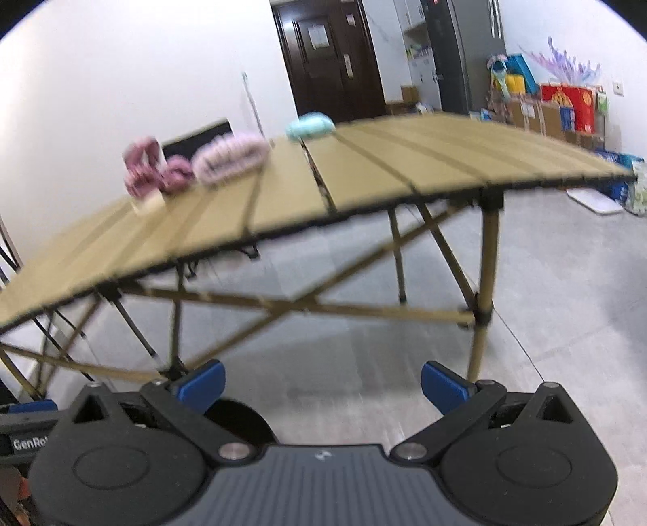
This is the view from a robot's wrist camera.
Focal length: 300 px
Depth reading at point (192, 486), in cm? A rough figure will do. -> 4 cm
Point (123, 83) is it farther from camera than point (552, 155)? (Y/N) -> Y
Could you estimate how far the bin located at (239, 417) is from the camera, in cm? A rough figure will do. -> 37 cm
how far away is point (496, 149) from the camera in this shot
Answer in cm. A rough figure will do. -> 25 cm
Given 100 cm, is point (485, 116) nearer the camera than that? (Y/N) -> N
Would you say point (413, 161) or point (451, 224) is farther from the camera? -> Point (451, 224)
